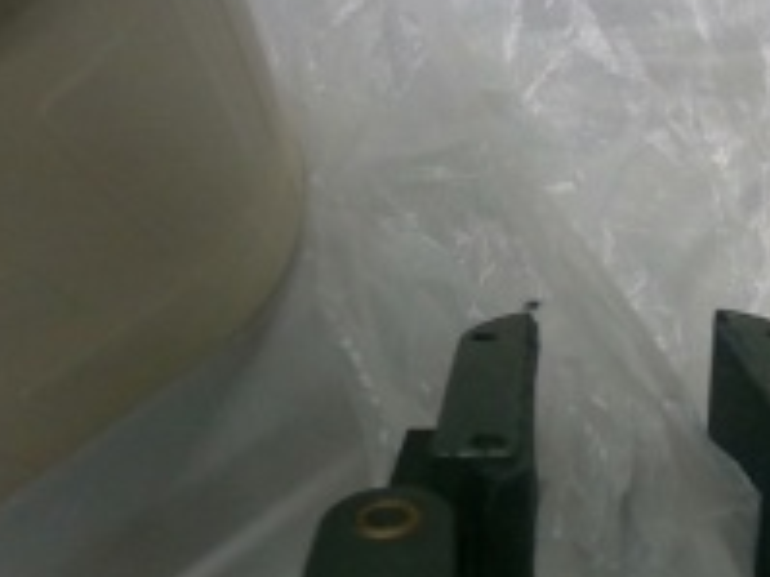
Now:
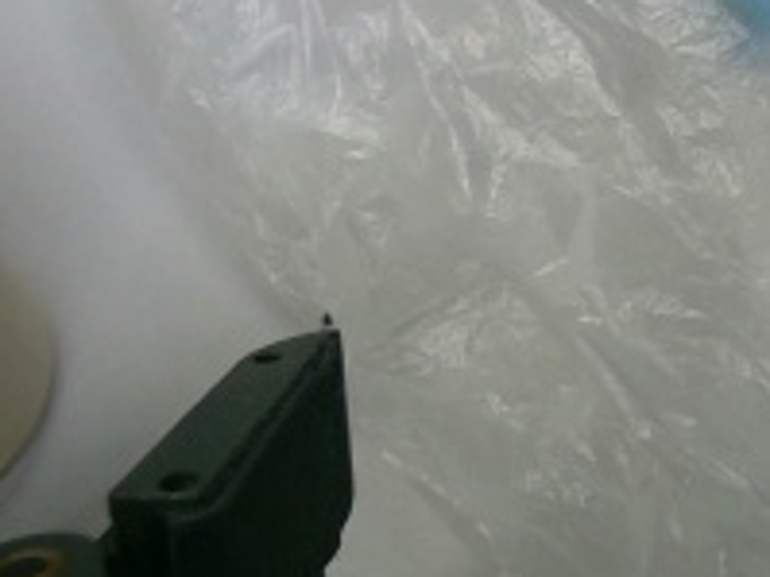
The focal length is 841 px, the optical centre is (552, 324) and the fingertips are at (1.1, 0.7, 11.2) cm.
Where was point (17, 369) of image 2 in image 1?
[278, 207]
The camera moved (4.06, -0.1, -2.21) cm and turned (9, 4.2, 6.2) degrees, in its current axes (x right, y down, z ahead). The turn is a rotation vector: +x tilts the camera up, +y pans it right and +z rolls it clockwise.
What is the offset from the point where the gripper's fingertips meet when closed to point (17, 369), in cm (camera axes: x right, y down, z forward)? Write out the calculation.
Match in image 1: (278, 207)
Lens distortion: small
Corrected for the turn = (278, 207) rotated by (-9, -4.2, -6.2) degrees = (206, 372)
Parallax in x = 206 − 17 = 189 px
Pixels from centre = 206 − 552 = -346 px
Depth = (focal length × move right − pixels from centre × move ahead) ÷ parallax = (841 × 4.06 − (-346) × (-2.21)) ÷ 189 = (3414.46 − 764.66) ÷ 189 = 2649.8 ÷ 189 = 14.0 cm
Right of the camera = (x − centre x) × depth ÷ focal length = (17 − 552) × 14.0 ÷ 841 = -8.9 cm
Down from the camera = (y − centre y) × depth ÷ focal length = (369 − 324) × 14.0 ÷ 841 = 0.7 cm
Offset = (right, down, depth) − fingertips = (-8.9, 0.7, 14.0) − (1.1, 0.7, 11.2) = (-10.0, 0.0, 2.8) cm
Between the fingers? no
